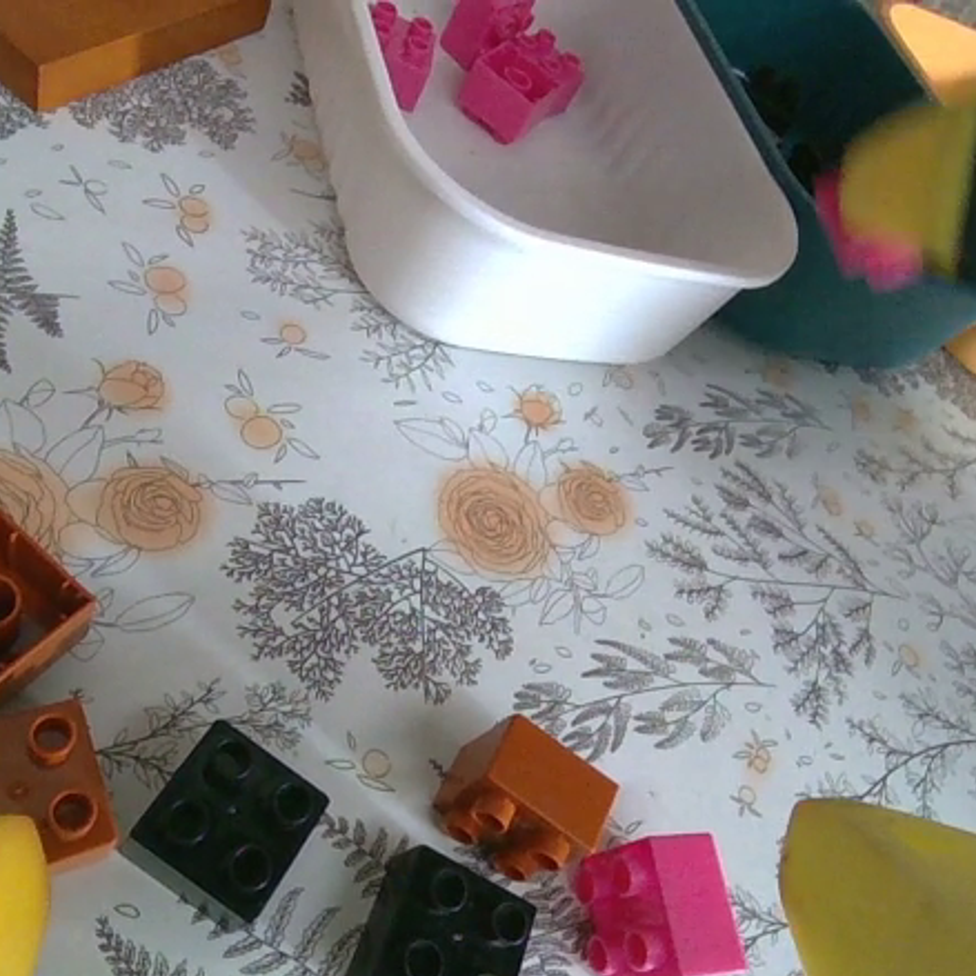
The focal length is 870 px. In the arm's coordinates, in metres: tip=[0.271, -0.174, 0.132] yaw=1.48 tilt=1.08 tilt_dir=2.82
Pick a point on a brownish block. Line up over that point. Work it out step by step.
Brownish block: pixel (56, 54)
Going straight down, the gripper lands at: (201, 974)
Gap right in the picture: about -0.083 m
Gap up in the picture: about 0.262 m
Picture right, in the arm's axes = (cos(yaw), sin(yaw)) = (cos(1.48), sin(1.48)) = (0.091, 0.996)
Picture up, in the arm's axes = (-sin(yaw), cos(yaw)) = (-0.996, 0.091)
Move = gap right * picture right + gap up * picture up = -0.083 * (0.091, 0.996) + 0.262 * (-0.996, 0.091) = (-0.269, -0.059) m
Target = tip + move = (0.271, -0.174) + (-0.269, -0.059) = (0.002, -0.233) m
Length of the move = sqrt((-0.269)^2 + (-0.059)^2) = 0.275 m
Already lined up (within 0.02 m)? 0.275 >= 0.02, so no
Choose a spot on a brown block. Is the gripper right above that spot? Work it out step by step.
Brown block: pixel (519, 794)
Going straight down, the gripper lands at: (201, 974)
Gap right in the picture: about 0.063 m
Gap up in the picture: about 0.036 m
Picture right, in the arm's axes = (cos(yaw), sin(yaw)) = (cos(1.48), sin(1.48)) = (0.091, 0.996)
Picture up, in the arm's axes = (-sin(yaw), cos(yaw)) = (-0.996, 0.091)
Move = gap right * picture right + gap up * picture up = 0.063 * (0.091, 0.996) + 0.036 * (-0.996, 0.091) = (-0.030, 0.066) m
Target = tip + move = (0.271, -0.174) + (-0.030, 0.066) = (0.241, -0.108) m
Length of the move = sqrt((-0.030)^2 + 0.066^2) = 0.072 m
Lined up (within 0.02 m)? 0.072 >= 0.02, so no
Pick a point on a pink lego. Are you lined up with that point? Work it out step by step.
Pink lego: pixel (652, 894)
Going straight down, the gripper lands at: (201, 974)
Gap right in the picture: about 0.099 m
Gap up in the picture: about 0.017 m
Picture right, in the arm's axes = (cos(yaw), sin(yaw)) = (cos(1.48), sin(1.48)) = (0.091, 0.996)
Picture up, in the arm's axes = (-sin(yaw), cos(yaw)) = (-0.996, 0.091)
Move = gap right * picture right + gap up * picture up = 0.099 * (0.091, 0.996) + 0.017 * (-0.996, 0.091) = (-0.008, 0.100) m
Target = tip + move = (0.271, -0.174) + (-0.008, 0.100) = (0.263, -0.074) m
Length of the move = sqrt((-0.008)^2 + 0.100^2) = 0.100 m
Lined up (within 0.02 m)? 0.100 >= 0.02, so no
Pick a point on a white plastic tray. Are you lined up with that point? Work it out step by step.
White plastic tray: pixel (659, 161)
Going straight down, the gripper lands at: (201, 974)
Gap right in the picture: about 0.151 m
Gap up in the picture: about 0.310 m
Picture right, in the arm's axes = (cos(yaw), sin(yaw)) = (cos(1.48), sin(1.48)) = (0.091, 0.996)
Picture up, in the arm's axes = (-sin(yaw), cos(yaw)) = (-0.996, 0.091)
Move = gap right * picture right + gap up * picture up = 0.151 * (0.091, 0.996) + 0.310 * (-0.996, 0.091) = (-0.295, 0.179) m
Target = tip + move = (0.271, -0.174) + (-0.295, 0.179) = (-0.024, 0.005) m
Length of the move = sqrt((-0.295)^2 + 0.179^2) = 0.345 m
Lined up (within 0.02 m)? 0.345 >= 0.02, so no
